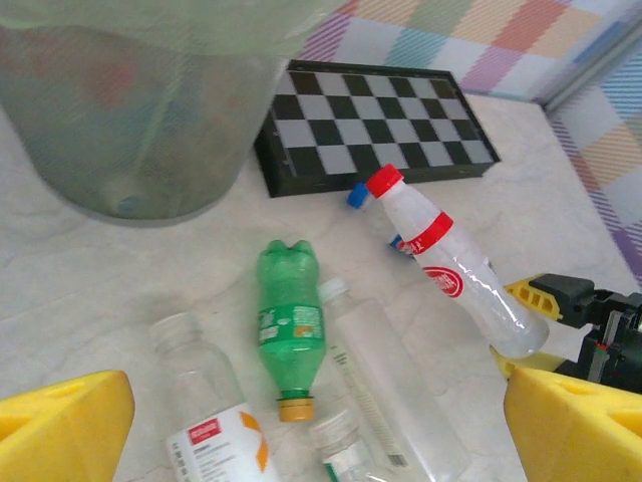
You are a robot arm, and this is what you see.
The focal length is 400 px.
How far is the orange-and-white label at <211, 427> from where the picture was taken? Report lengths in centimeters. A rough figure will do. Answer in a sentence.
It's about 27 centimetres away.
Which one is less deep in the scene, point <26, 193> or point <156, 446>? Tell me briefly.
Looks like point <156, 446>.
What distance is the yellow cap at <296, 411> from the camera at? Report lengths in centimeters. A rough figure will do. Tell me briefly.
Roughly 32 centimetres from the viewpoint.
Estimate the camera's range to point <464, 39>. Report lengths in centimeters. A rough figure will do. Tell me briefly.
63 centimetres from the camera.
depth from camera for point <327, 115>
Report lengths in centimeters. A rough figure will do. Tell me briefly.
49 centimetres, roughly.
